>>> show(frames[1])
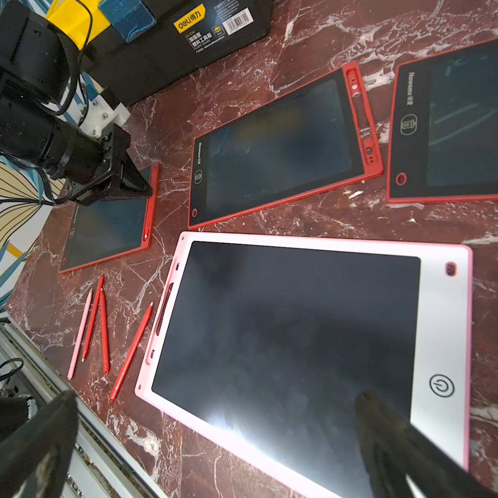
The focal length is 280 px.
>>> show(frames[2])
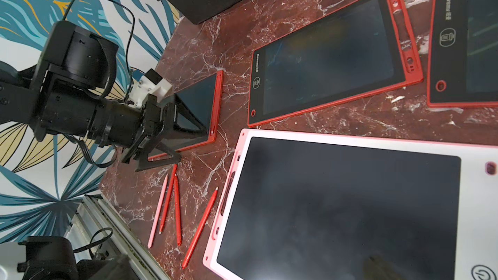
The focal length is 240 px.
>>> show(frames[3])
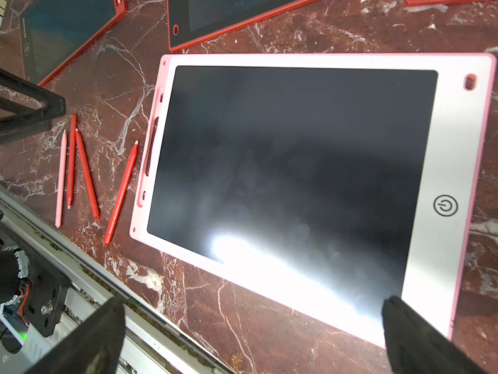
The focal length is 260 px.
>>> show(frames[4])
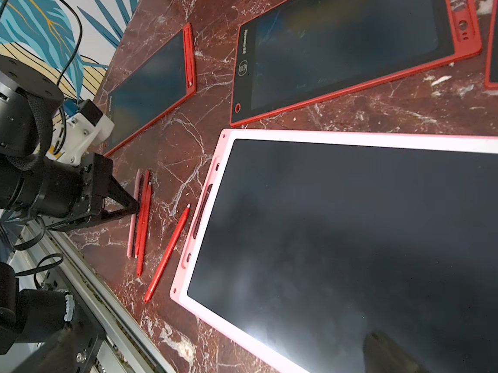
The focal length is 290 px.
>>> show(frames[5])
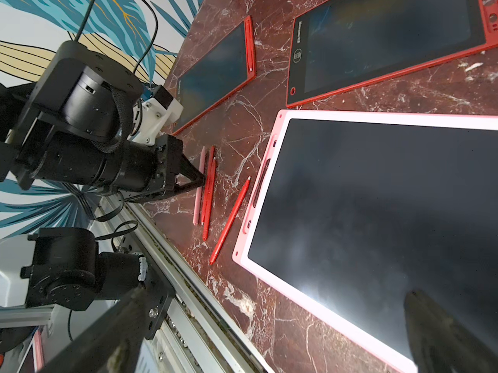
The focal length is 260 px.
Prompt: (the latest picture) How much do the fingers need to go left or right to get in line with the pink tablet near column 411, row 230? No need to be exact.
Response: 11 cm to the right

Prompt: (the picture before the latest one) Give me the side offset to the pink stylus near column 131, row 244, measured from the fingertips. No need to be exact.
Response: 12 cm to the left

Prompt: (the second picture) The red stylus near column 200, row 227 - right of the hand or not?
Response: no

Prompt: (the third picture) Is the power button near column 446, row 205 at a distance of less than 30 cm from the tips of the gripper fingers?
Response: yes

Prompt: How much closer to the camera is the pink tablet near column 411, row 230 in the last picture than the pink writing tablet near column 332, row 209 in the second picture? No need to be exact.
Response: 4 cm

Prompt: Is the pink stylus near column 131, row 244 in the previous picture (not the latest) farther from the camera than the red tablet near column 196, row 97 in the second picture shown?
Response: no

